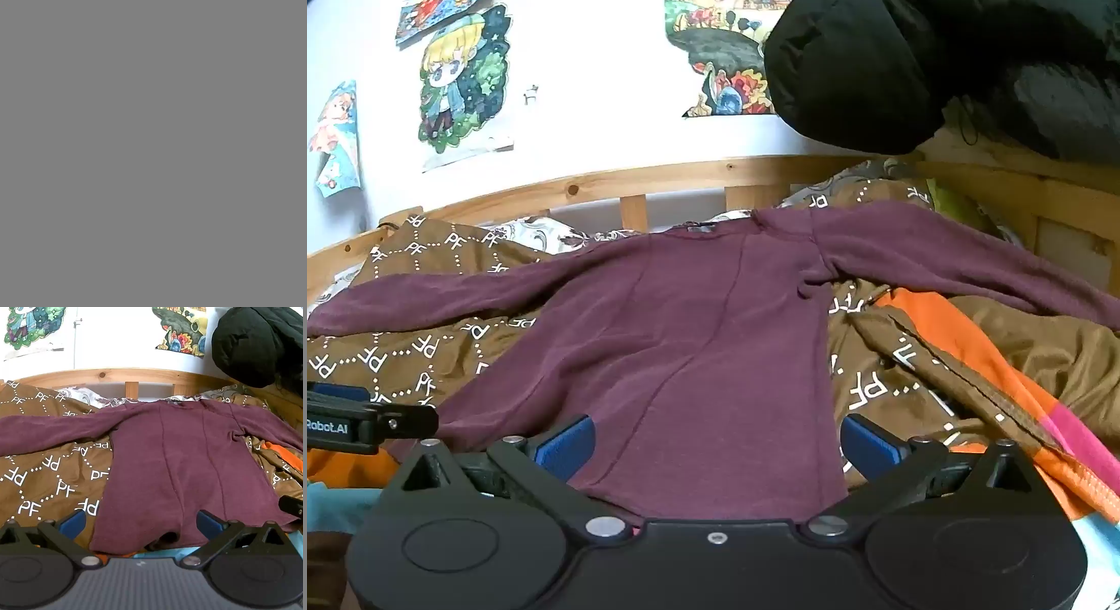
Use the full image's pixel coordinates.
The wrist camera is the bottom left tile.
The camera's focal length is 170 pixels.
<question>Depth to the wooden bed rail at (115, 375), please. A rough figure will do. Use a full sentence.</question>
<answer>The estimated depth of the wooden bed rail at (115, 375) from the camera is 557 mm.</answer>
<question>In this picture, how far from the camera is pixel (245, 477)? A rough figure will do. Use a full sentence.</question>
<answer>From the viewpoint of this photo, pixel (245, 477) is 306 mm away.</answer>
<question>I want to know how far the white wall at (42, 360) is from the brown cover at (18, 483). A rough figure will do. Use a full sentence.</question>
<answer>The white wall at (42, 360) and the brown cover at (18, 483) sit about 538 mm from each other.</answer>
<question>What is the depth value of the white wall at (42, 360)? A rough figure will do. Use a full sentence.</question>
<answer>The depth of the white wall at (42, 360) is 482 mm.</answer>
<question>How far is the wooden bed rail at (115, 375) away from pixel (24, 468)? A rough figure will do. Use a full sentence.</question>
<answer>Pixel (24, 468) lies at a distance from the wooden bed rail at (115, 375) of about 459 mm.</answer>
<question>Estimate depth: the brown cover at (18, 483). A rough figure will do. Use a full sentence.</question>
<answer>Seen from the camera, the brown cover at (18, 483) lies at a depth of 203 mm.</answer>
